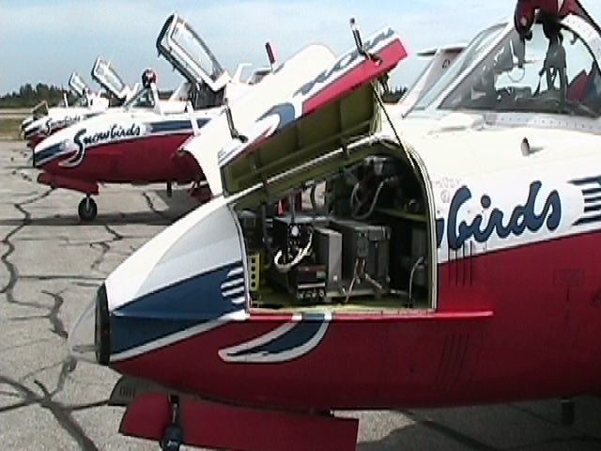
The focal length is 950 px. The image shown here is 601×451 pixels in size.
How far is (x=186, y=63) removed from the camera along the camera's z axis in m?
16.4

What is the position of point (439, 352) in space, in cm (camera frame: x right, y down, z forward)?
(57, 52, 388)

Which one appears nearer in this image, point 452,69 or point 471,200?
point 471,200

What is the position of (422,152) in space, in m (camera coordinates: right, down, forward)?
(0.52, -0.31, 4.08)

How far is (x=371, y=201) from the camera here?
14.3 feet

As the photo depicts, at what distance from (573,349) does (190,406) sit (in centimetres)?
166

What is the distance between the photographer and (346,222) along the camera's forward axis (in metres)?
4.25

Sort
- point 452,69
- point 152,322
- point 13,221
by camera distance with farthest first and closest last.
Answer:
point 13,221 → point 452,69 → point 152,322

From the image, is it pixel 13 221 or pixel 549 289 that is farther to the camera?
pixel 13 221

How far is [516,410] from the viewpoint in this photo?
6188mm

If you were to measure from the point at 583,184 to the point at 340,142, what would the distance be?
1058 mm

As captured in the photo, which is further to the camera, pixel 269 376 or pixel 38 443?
pixel 38 443

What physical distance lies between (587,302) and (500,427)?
6.72 feet

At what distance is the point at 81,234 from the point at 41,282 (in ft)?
13.1

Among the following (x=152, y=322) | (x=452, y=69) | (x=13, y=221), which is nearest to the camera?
(x=152, y=322)

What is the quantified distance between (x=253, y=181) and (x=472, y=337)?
1.11 m

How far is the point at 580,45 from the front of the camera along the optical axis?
15.5 feet

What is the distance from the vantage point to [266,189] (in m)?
3.96

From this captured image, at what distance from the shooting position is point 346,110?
4090 millimetres

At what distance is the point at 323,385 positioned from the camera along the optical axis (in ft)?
12.5

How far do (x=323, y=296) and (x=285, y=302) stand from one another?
0.16 m

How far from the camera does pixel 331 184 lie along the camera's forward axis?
4.60 meters

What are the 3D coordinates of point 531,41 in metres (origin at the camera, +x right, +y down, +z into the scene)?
(1.17, -0.94, 4.85)
